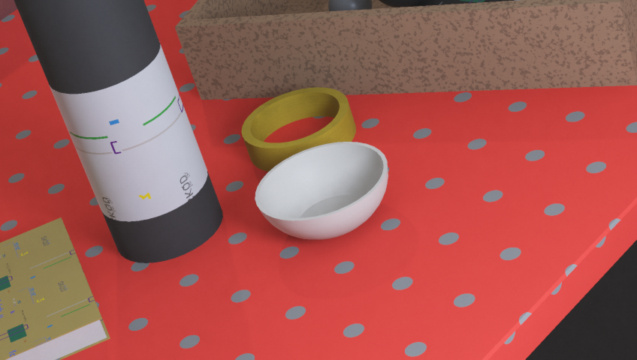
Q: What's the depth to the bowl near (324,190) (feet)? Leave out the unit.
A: 4.4
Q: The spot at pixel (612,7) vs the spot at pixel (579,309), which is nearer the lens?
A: spot at pixel (612,7)
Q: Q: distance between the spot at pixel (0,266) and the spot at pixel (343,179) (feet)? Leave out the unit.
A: 0.9
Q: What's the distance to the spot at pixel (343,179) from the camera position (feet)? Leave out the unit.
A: 4.4
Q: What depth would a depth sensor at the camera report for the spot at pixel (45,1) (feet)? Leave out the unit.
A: 4.0
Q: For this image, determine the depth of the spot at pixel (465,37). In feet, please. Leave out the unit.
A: 4.6
